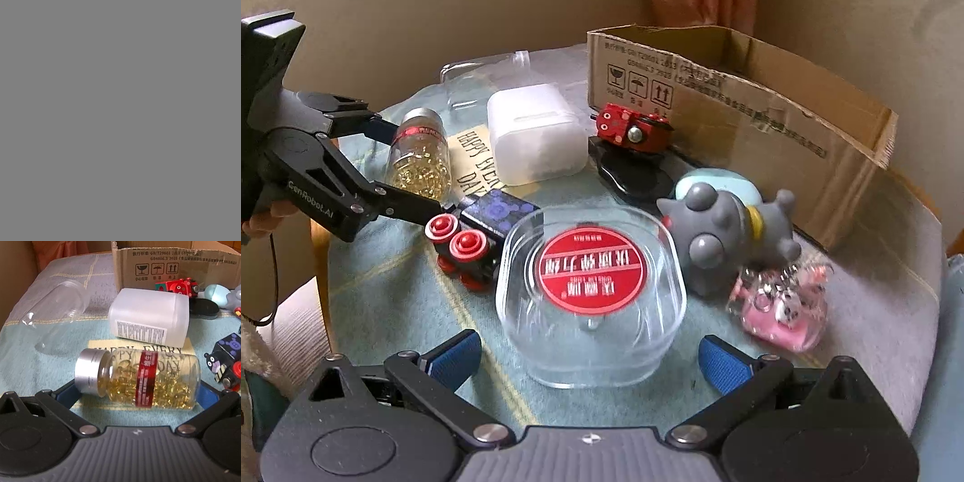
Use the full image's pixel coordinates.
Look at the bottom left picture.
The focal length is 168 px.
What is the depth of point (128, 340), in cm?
19.4
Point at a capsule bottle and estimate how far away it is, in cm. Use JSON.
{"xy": [139, 381], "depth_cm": 11.2}
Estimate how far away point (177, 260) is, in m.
0.232
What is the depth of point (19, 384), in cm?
14.3
